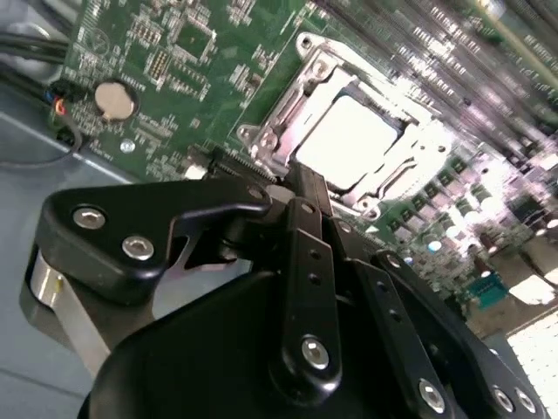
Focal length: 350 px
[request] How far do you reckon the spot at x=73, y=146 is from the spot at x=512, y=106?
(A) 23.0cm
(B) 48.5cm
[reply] (A) 23.0cm
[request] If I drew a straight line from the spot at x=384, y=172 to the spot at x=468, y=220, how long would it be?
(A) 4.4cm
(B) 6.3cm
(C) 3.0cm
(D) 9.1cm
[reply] (B) 6.3cm
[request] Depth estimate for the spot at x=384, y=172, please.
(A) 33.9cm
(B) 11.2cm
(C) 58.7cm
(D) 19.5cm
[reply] (D) 19.5cm
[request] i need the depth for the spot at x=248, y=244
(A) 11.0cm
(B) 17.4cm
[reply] (A) 11.0cm
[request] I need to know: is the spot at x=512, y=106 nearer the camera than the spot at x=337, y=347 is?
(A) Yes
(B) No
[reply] (B) No
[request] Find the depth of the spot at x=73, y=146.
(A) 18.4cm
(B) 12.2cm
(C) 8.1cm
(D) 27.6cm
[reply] (A) 18.4cm
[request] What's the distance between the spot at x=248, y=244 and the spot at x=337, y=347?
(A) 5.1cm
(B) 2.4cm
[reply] (A) 5.1cm
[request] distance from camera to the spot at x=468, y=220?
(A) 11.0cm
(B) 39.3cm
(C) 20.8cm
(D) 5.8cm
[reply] (C) 20.8cm
